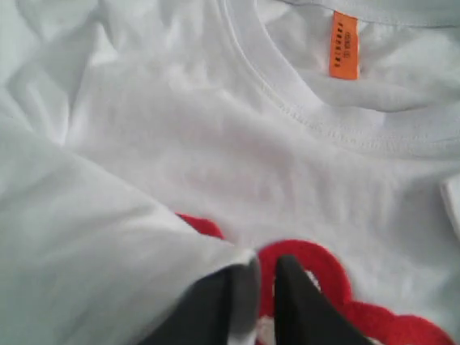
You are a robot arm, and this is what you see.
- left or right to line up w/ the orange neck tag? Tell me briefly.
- For the orange neck tag, it's right.
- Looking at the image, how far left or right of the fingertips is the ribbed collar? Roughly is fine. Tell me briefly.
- 5 centimeters right to line up with the ribbed collar.
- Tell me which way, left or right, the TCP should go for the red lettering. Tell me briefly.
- Right, I think.
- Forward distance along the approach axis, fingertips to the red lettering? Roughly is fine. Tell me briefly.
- Something like 3 centimeters.
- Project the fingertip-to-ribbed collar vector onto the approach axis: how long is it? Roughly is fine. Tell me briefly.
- About 8 centimeters, forward only.
